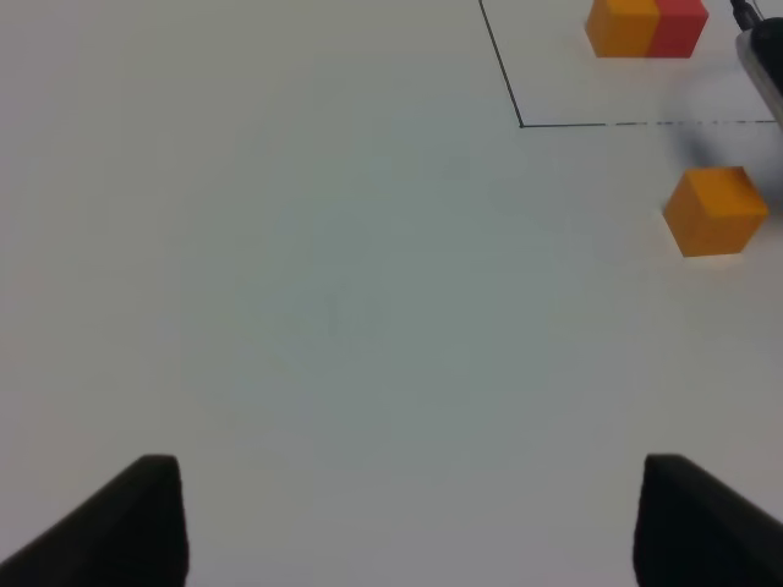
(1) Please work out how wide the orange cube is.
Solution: Approximately 51 mm
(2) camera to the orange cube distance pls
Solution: Approximately 370 mm
